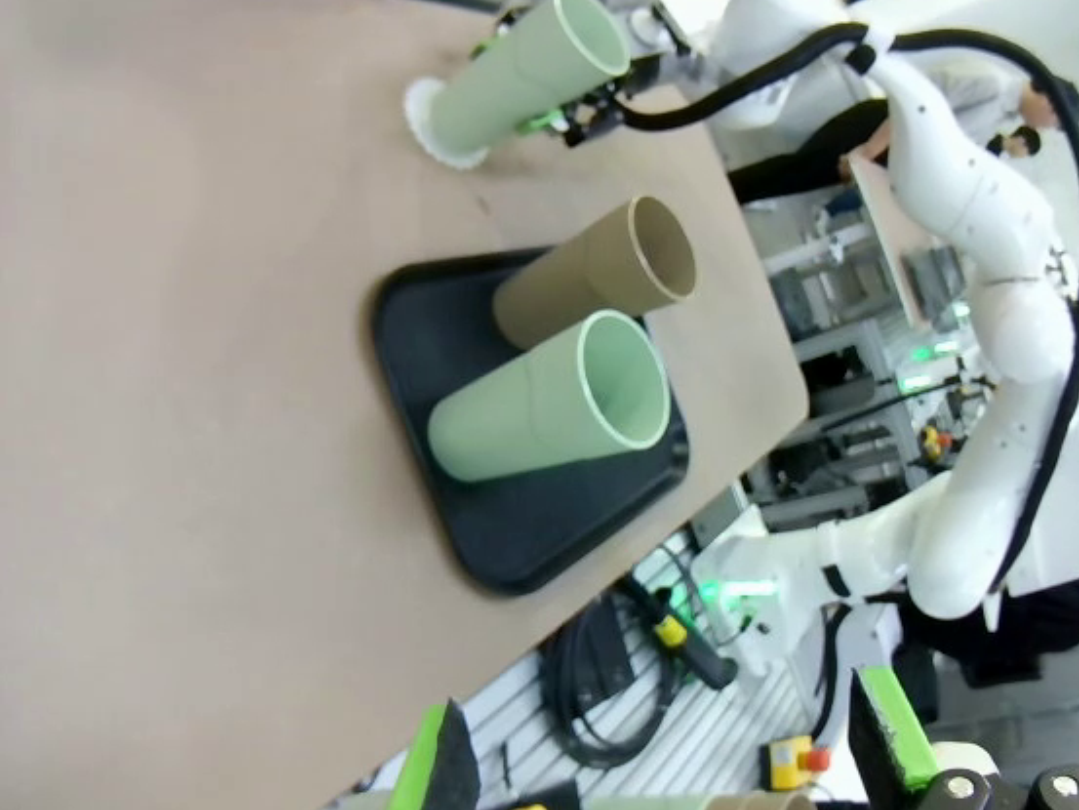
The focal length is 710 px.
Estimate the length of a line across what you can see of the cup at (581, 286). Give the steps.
Real span ≈ 16.9 cm
Opposite edges: (500, 328), (685, 235)
Span in the image = sqrt((685 - 500)^2 + (328 - 235)^2) = 207 px
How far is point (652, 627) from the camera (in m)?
0.858
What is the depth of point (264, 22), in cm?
44.5
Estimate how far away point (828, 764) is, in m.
0.976
